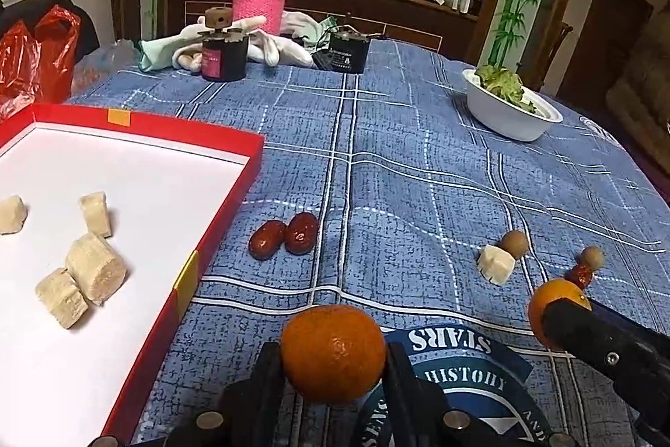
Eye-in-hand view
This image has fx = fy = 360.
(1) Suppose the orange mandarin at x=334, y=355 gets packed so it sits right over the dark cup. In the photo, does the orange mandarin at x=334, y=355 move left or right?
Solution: left
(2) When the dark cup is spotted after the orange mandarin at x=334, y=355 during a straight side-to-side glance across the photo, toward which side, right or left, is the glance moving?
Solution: left
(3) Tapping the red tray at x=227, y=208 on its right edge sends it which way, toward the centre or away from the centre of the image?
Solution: away from the centre
